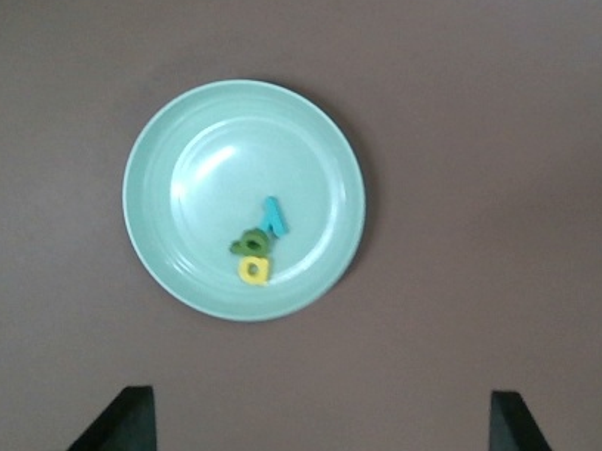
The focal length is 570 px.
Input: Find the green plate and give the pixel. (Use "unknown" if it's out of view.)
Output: (186, 165)
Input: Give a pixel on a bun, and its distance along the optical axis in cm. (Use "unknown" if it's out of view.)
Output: unknown
